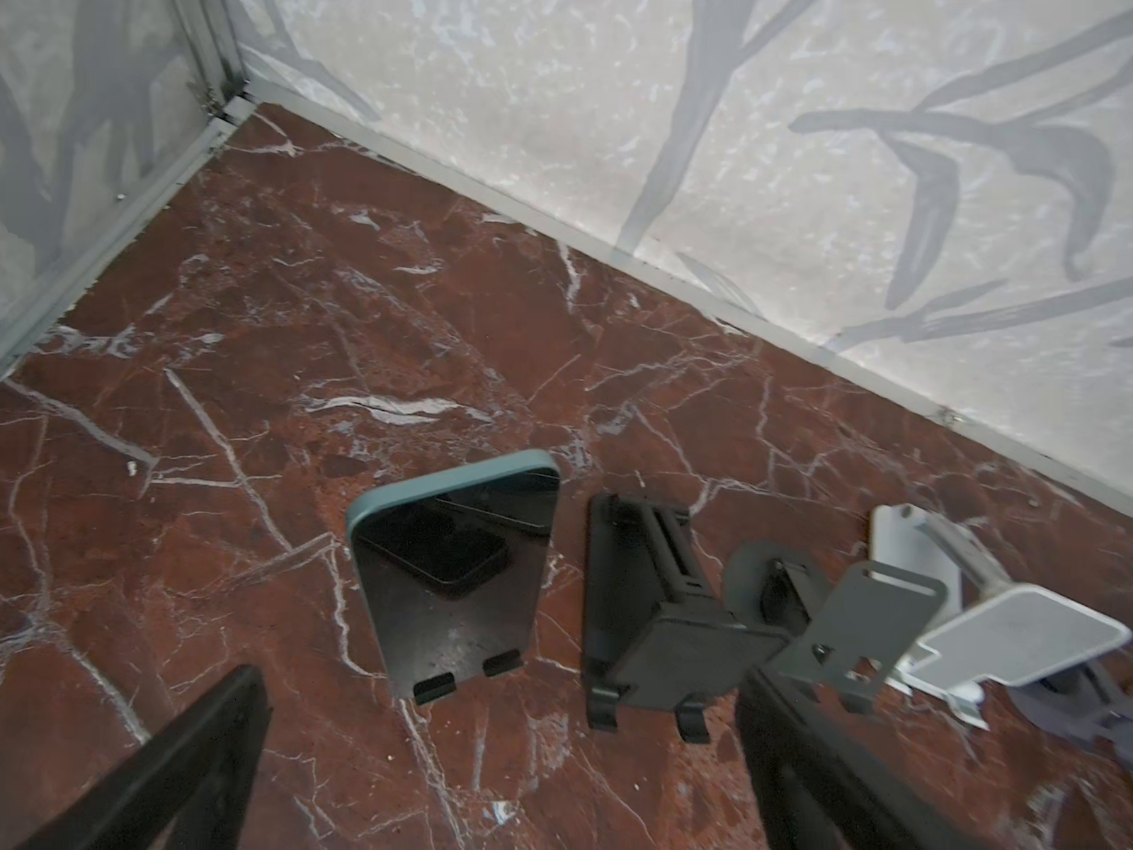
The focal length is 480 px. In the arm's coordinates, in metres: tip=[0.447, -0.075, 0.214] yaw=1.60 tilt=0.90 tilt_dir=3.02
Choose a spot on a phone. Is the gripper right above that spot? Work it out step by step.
Phone: pixel (457, 581)
Where the gripper would land: (439, 673)
Offset right in the image: about 0.000 m
Offset up in the image: about 0.031 m
Image right, in the arm's axes = (cos(yaw), sin(yaw)) = (cos(1.60), sin(1.60)) = (-0.029, 1.000)
Image up, in the arm's axes = (-sin(yaw), cos(yaw)) = (-1.000, -0.029)
Move = offset right * image right + offset up * image up = 0.000 * (-0.029, 1.000) + 0.031 * (-1.000, -0.029) = (-0.031, -0.001) m
New position = tip + move = (0.447, -0.075) + (-0.031, -0.001) = (0.416, -0.076) m
Distance to move = sqrt((-0.031)^2 + (-0.001)^2) = 0.031 m
Lined up (within 0.02 m)? 0.031 >= 0.02, so no
